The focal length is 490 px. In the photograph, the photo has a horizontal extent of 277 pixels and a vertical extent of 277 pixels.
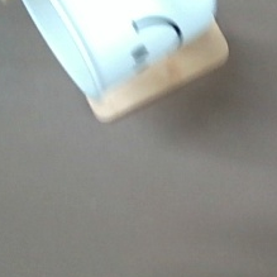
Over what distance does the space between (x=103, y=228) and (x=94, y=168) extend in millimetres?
65

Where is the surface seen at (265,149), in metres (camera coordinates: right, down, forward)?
(0.136, 0.012, 0.516)

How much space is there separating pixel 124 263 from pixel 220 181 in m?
0.14

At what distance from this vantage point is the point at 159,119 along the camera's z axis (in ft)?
1.75

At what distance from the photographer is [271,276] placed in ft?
1.67

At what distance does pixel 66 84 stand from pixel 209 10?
303 mm

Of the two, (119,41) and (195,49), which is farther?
(195,49)

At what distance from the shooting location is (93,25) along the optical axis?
246 millimetres

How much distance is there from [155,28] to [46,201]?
1.097 ft

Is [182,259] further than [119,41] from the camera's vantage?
Yes

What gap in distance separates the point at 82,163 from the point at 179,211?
117mm

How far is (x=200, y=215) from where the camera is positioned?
0.52 metres

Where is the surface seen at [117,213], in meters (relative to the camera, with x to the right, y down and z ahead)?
(-0.022, 0.081, 0.536)

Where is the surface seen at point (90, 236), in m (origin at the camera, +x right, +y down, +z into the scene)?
(-0.051, 0.107, 0.539)

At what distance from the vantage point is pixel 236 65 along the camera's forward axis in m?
0.53

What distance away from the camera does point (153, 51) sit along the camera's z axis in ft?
0.88

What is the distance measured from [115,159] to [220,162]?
0.11 metres

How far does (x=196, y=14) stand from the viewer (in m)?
0.27

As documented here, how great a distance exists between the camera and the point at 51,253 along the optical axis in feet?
1.79

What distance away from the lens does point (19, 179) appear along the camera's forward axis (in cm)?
55.3
